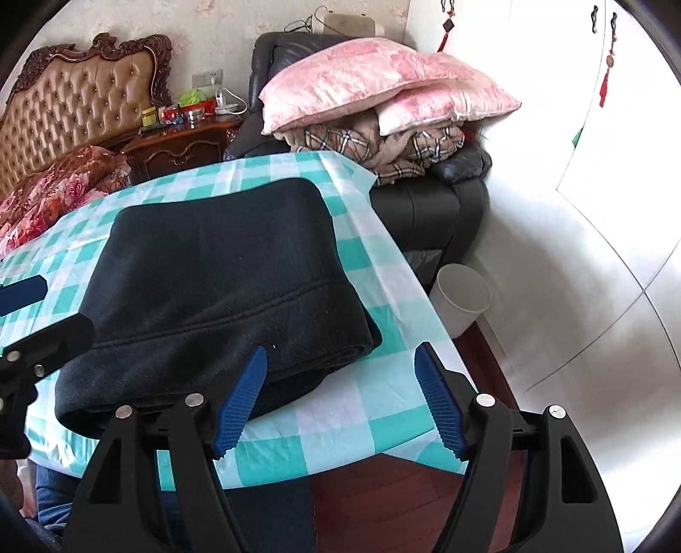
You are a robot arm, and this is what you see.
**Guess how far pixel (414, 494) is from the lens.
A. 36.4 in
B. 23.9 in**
B.

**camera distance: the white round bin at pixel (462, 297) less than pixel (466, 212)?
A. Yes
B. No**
B.

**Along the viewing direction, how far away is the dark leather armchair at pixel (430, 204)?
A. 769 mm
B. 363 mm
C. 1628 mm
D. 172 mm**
A.

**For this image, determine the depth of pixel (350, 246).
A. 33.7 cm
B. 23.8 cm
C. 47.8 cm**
A.

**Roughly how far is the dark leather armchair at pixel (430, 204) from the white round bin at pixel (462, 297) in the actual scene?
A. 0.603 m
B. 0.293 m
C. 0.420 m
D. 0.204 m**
C.

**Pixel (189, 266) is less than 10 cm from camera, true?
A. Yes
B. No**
B.

